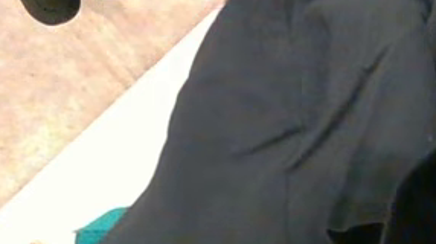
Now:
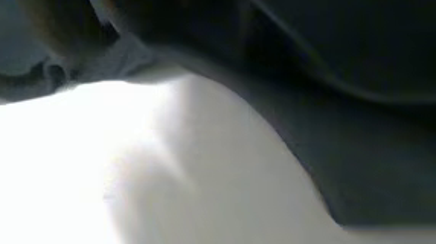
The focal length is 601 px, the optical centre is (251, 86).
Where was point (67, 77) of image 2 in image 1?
out of view
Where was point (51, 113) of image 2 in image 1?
out of view
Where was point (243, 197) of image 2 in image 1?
out of view
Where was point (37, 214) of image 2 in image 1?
out of view
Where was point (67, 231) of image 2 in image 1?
out of view
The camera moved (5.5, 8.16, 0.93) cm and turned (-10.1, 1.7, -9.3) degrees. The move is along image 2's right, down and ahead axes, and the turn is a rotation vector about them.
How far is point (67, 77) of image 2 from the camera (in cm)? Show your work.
Match in image 1: out of view, so can't triangulate
Estimated depth ≈ 27.2 cm
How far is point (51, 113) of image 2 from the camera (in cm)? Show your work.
Match in image 1: out of view, so can't triangulate
Estimated depth ≈ 25.7 cm
